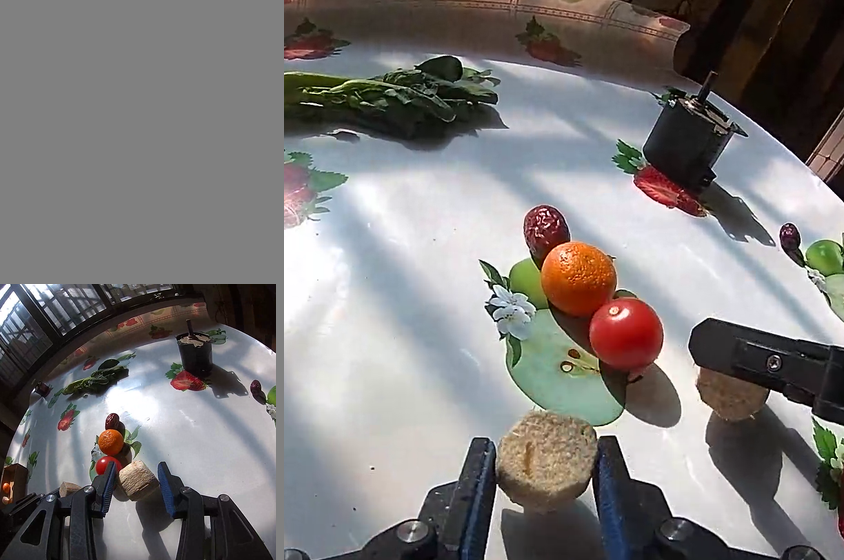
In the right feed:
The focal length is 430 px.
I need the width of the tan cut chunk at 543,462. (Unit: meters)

0.025 m

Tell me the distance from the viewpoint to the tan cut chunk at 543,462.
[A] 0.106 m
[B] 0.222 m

A

